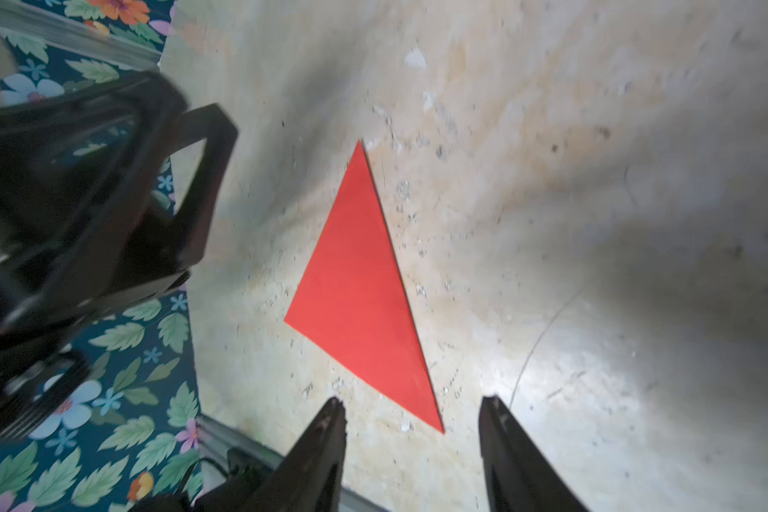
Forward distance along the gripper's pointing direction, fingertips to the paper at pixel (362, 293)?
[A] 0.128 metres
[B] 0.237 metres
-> A
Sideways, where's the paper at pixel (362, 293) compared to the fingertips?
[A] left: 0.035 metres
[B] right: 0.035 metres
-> A
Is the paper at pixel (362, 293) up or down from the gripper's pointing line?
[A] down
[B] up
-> A
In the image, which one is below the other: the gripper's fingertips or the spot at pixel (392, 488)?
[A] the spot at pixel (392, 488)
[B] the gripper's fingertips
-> A
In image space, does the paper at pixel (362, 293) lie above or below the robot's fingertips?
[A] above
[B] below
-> A
